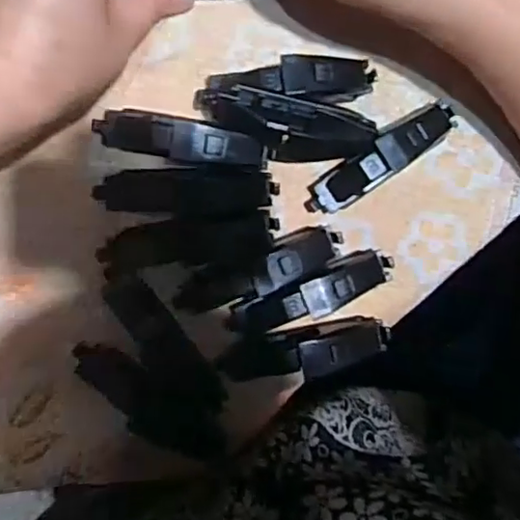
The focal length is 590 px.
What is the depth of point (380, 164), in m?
0.270
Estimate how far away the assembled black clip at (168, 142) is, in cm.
26.6
